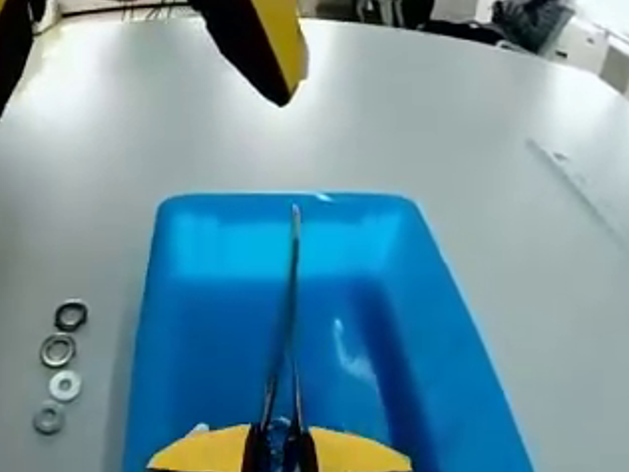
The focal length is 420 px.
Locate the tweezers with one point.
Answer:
(291, 313)

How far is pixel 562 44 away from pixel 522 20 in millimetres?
1334

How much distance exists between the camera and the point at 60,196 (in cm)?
25.4

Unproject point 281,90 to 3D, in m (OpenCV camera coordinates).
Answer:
(-0.008, -0.039, 0.107)

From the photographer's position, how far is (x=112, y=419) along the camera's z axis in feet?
0.49

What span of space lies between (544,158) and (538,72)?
446 mm

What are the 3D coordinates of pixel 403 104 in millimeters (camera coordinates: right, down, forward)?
(98, -143, 436)

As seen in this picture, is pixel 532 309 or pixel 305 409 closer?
pixel 305 409

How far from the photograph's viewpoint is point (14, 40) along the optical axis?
8.1cm

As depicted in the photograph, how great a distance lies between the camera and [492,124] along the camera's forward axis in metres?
0.44

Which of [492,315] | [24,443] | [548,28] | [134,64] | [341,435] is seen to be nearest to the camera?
[341,435]

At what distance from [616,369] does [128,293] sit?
288 millimetres

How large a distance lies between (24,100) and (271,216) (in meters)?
0.37

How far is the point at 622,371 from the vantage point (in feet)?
0.65

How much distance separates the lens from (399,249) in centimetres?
20.6

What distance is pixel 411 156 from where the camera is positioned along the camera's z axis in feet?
1.14

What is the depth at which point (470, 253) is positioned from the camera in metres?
0.26

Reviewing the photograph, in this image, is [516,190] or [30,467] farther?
[516,190]
